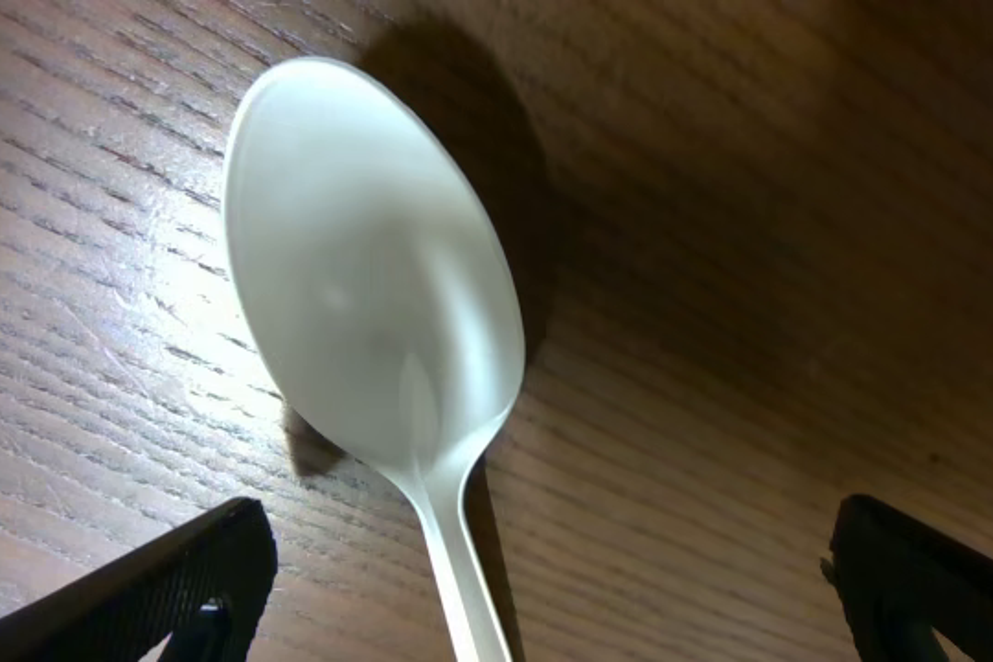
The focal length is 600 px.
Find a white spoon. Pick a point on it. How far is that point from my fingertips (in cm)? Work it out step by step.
Where the fingertips would meet: pixel (539, 547), depth: about 9.5 cm
White spoon: pixel (365, 249), depth: about 8.6 cm
Ahead = object depth - fingertip depth = 8.6 - 9.5 = -0.9 cm
Right of the fingertips: about -2.5 cm
Down from the fingertips: about -4.6 cm
Distance = sqrt(ahead^2 + right^2 + down^2) = sqrt((-0.9)^2 + (-2.5)^2 + (-4.6)^2) = 5.3 cm
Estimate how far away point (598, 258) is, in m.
0.091
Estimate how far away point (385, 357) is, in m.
0.094
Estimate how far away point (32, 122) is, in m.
0.080
